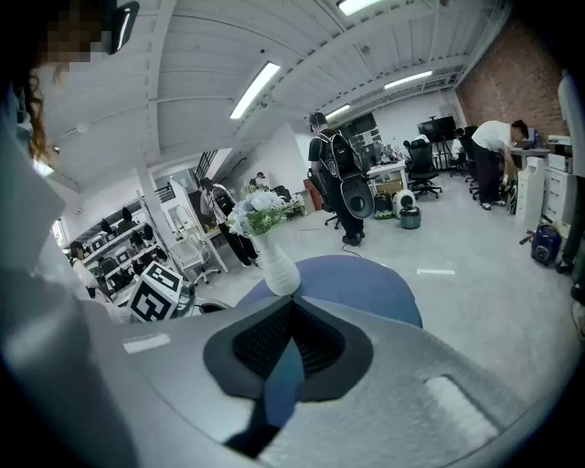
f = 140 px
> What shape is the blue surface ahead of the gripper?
It looks round.
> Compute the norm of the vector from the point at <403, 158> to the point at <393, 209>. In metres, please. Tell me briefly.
The distance is about 1.61 m.
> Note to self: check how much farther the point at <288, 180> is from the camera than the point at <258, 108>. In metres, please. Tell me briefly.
My estimate is 1.84 m.
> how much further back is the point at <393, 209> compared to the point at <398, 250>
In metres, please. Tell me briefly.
0.58 m farther.
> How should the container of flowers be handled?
Gently, keeping it upright.
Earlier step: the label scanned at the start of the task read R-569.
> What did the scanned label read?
The scanned label read R-569.
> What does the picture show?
A wide-angle view of a busy office or workshop, with a gripper in front of a vase of flowers on a blue surface and several people in the background.
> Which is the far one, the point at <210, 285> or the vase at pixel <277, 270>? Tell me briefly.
The point at <210, 285> is more distant.
